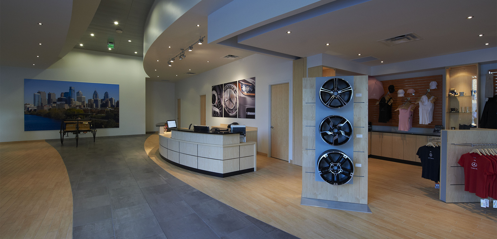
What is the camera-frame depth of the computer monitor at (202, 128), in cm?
531.2
